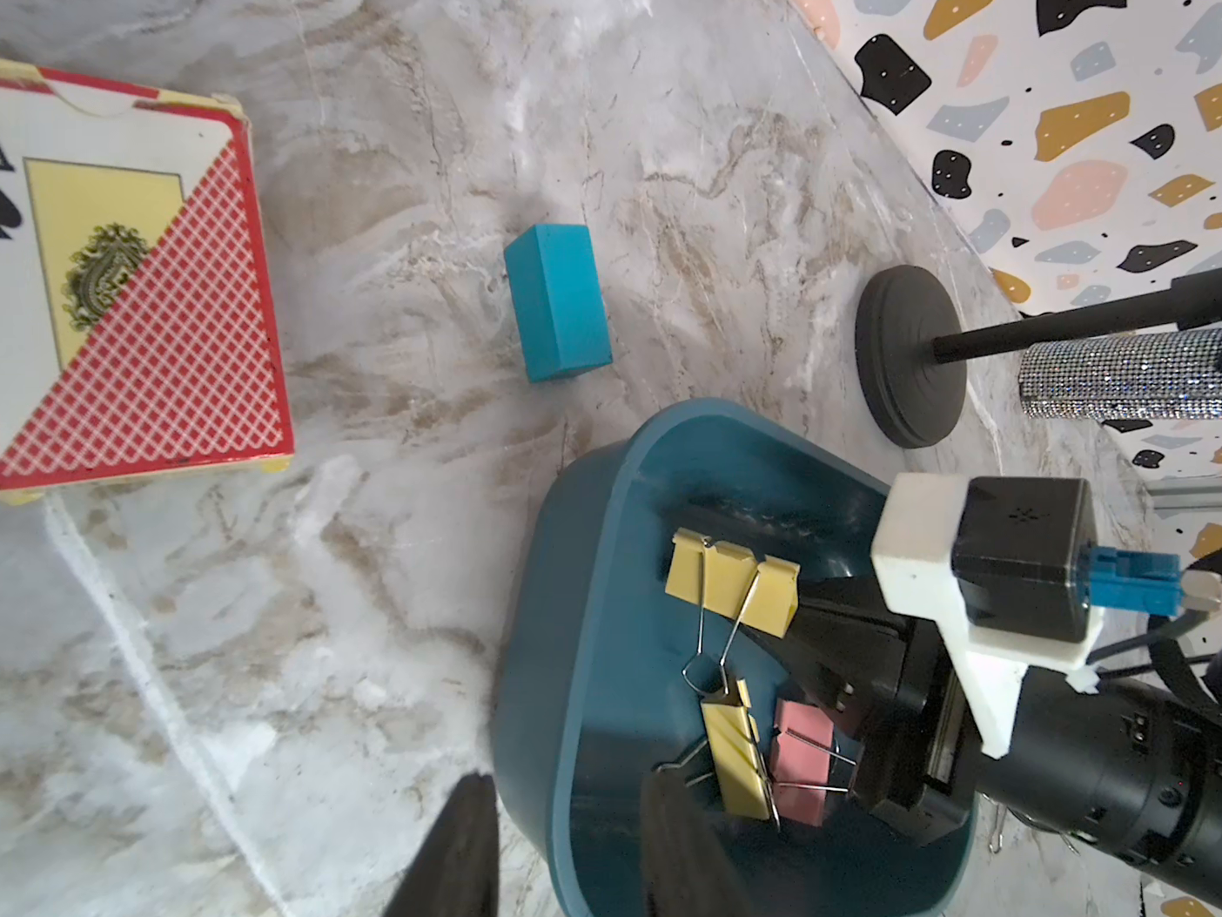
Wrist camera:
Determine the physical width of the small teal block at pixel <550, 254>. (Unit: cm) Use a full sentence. To grasp the small teal block at pixel <550, 254>, the gripper must open about 3.4 centimetres.
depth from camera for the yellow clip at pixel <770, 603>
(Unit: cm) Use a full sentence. The yellow clip at pixel <770, 603> is at a depth of 22.9 centimetres.
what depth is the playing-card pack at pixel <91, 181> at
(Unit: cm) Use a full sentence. Seen from the camera, the playing-card pack at pixel <91, 181> lies at a depth of 14.5 centimetres.
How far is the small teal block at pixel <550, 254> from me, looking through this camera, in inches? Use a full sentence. The small teal block at pixel <550, 254> has a depth from the camera of 8.4 inches.
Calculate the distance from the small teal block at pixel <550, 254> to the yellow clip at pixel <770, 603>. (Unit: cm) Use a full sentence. Between the small teal block at pixel <550, 254> and the yellow clip at pixel <770, 603>, the distance is 15.0 centimetres.
